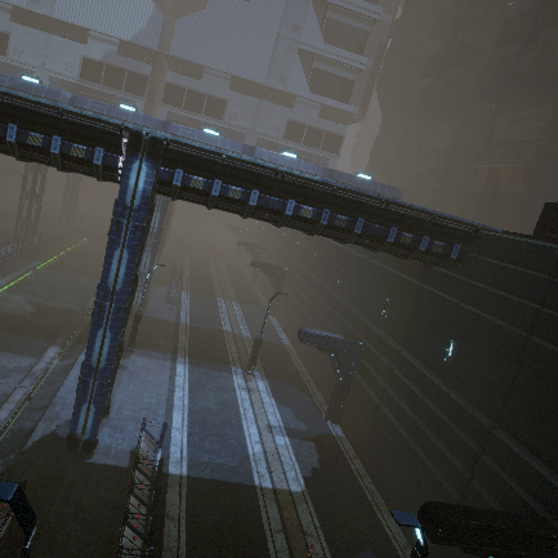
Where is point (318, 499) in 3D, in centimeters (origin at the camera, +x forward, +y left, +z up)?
(1713, -153, -886)

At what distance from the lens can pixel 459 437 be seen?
49.5 ft

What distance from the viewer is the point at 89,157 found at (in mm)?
12843

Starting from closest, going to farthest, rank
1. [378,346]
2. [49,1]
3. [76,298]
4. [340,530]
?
[340,530]
[378,346]
[76,298]
[49,1]

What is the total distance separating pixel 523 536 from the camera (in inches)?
430

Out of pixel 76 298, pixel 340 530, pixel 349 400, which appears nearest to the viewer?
pixel 340 530

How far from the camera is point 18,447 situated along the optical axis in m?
15.3

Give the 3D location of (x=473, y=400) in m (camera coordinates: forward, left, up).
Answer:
(15.13, -6.68, -4.18)

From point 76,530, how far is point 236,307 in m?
28.1

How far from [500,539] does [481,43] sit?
4677 cm

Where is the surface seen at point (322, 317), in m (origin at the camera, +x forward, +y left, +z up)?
(29.16, -2.93, -2.65)

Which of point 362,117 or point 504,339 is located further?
point 362,117

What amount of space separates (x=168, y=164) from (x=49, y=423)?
11.6 metres

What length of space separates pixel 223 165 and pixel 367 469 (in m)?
15.6

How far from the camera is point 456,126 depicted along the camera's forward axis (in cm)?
4460

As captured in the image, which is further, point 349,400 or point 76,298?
point 76,298

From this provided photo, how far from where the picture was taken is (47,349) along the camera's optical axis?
22.3 meters

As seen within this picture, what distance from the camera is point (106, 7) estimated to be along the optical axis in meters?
45.1

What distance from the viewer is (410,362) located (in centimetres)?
1860

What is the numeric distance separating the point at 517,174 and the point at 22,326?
3849cm

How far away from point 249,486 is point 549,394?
35.6 feet

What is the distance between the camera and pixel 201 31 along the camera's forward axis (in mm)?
47837

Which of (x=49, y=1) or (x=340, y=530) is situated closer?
(x=340, y=530)
